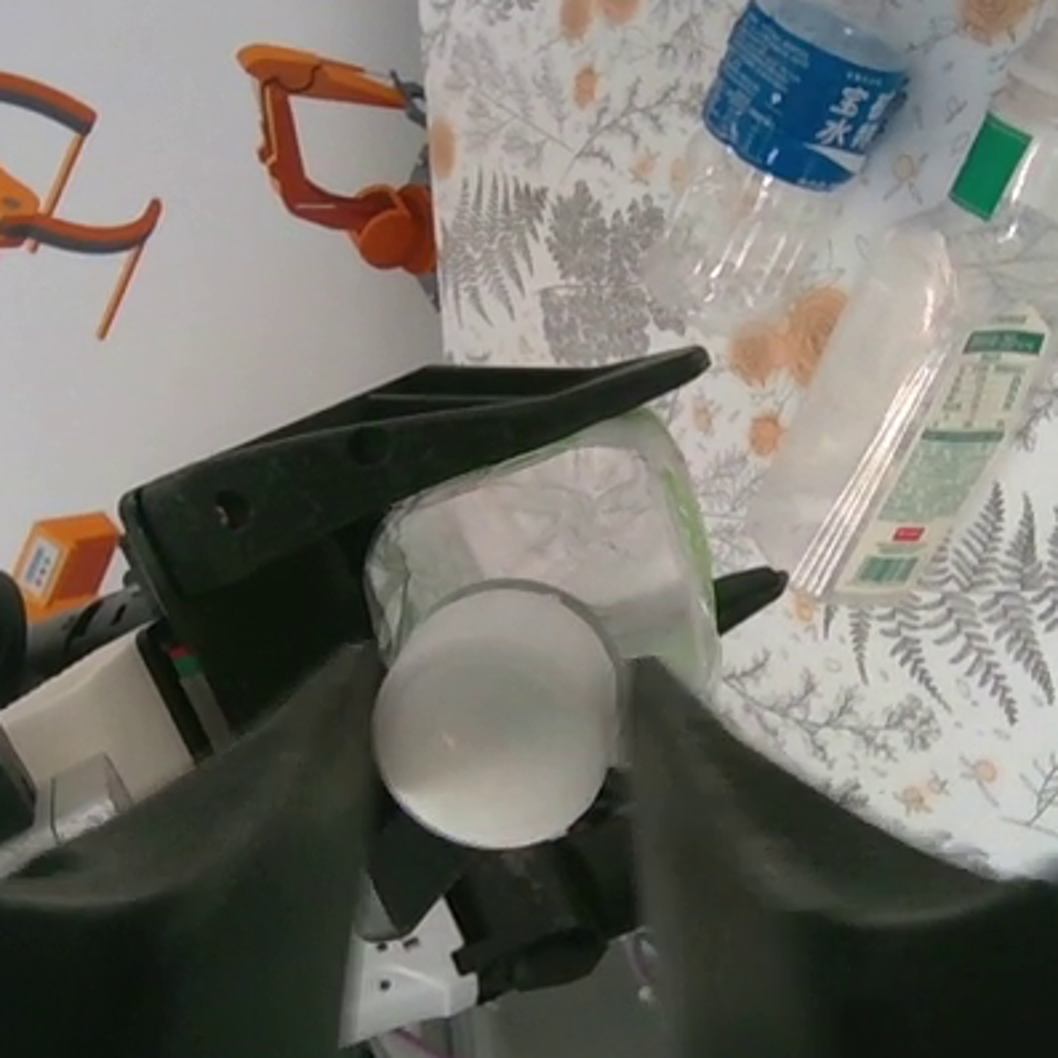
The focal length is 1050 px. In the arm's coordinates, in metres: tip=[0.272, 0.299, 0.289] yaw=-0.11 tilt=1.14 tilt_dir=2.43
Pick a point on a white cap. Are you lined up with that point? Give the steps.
White cap: pixel (497, 712)
Going straight down, the gripper lands: right of the image
Offset right in the image ~ 0.012 m, ignoring height (the point only appears left of the landing spot because of the viewpoint)
Offset up in the image ~ 0.000 m
Image right, in the arm's axes = (cos(yaw), sin(yaw)) = (cos(-0.11), sin(-0.11)) = (0.994, -0.110)
Image up, in the arm's axes = (-sin(yaw), cos(yaw)) = (0.110, 0.994)
Move = offset right * image right + offset up * image up = 0.012 * (0.994, -0.110) + 0.000 * (0.110, 0.994) = (0.012, -0.001) m
New position = tip + move = (0.272, 0.299) + (0.012, -0.001) = (0.284, 0.298) m
Length of the move = sqrt(0.012**2 + (-0.001)**2) = 0.012 m
Lined up (within 0.02 m)? 0.012 < 0.02, so yes
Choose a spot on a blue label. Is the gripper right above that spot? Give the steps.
Blue label: pixel (808, 86)
Going straight down, the gripper lands: right of the image
Offset right in the image ~ -0.175 m
Offset up in the image ~ 0.097 m
Image right, in the arm's axes = (cos(yaw), sin(yaw)) = (cos(-0.11), sin(-0.11)) = (0.994, -0.110)
Image up, in the arm's axes = (-sin(yaw), cos(yaw)) = (0.110, 0.994)
Move = offset right * image right + offset up * image up = -0.175 * (0.994, -0.110) + 0.097 * (0.110, 0.994) = (-0.163, 0.116) m
New position = tip + move = (0.272, 0.299) + (-0.163, 0.116) = (0.109, 0.415) m
Length of the move = sqrt((-0.163)**2 + 0.116**2) = 0.200 m
Lined up (within 0.02 m)? 0.200 >= 0.02, so no
